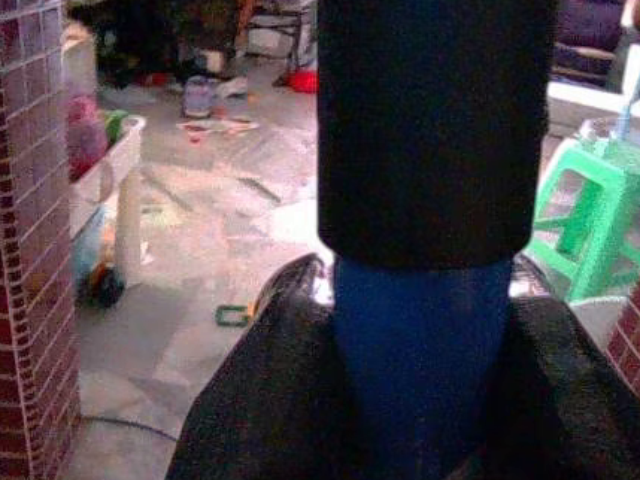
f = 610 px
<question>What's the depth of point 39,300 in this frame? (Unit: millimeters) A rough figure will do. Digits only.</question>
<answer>810</answer>
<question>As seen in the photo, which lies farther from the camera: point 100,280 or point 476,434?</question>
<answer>point 100,280</answer>
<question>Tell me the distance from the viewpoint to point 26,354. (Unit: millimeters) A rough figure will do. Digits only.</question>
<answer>791</answer>
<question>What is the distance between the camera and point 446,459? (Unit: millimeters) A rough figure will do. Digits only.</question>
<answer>73</answer>
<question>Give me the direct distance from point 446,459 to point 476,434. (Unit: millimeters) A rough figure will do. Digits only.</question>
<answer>5</answer>
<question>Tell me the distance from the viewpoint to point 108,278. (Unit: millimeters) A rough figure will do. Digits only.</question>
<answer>1351</answer>
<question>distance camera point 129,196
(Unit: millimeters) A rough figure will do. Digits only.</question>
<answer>1338</answer>
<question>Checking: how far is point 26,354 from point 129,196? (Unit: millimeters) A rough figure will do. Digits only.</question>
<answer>599</answer>
